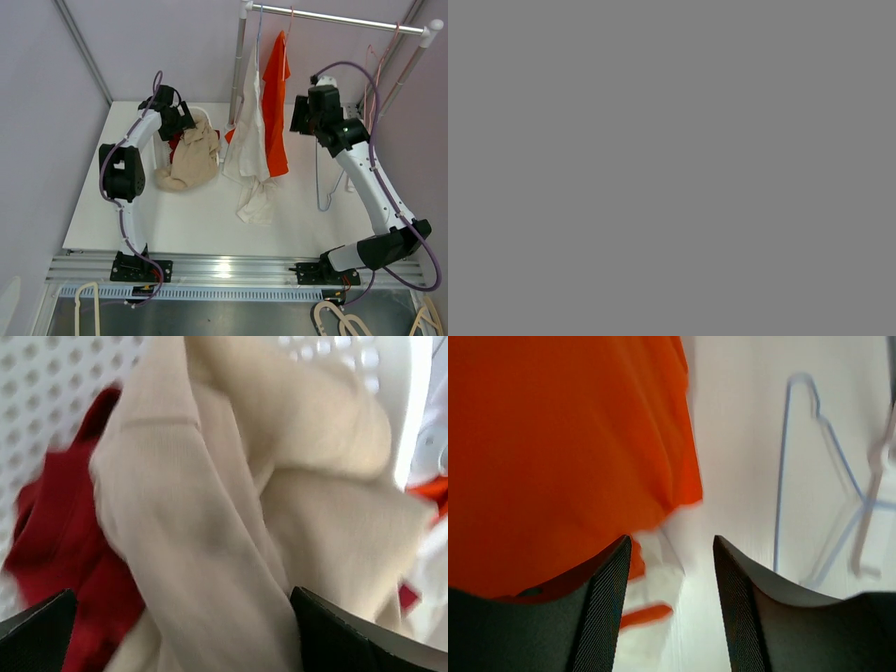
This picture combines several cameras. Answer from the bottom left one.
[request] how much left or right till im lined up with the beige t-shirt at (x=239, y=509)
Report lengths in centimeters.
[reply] right by 2 cm
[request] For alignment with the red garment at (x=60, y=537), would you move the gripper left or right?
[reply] left
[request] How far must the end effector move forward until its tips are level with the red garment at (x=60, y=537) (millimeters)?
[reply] 19 mm
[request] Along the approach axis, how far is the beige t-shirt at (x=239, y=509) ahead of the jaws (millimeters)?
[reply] 10 mm
